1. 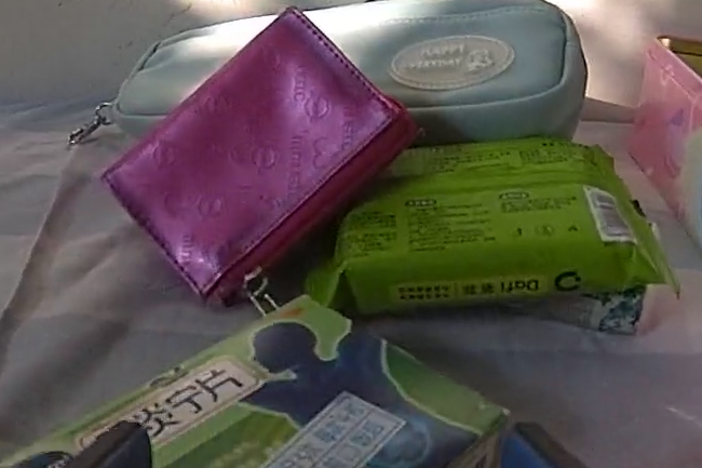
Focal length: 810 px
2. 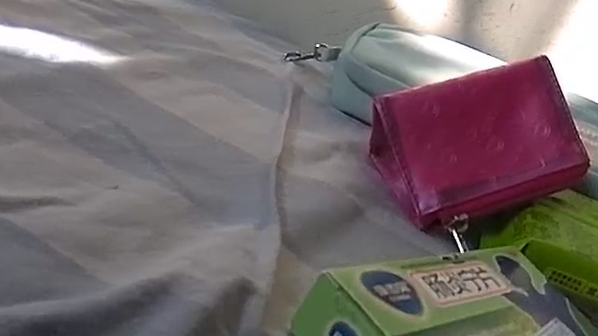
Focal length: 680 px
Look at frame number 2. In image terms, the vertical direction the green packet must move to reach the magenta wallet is up.
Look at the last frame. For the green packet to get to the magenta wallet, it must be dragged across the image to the left.
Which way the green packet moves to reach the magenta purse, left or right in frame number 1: left.
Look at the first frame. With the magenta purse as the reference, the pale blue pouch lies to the right in the picture.
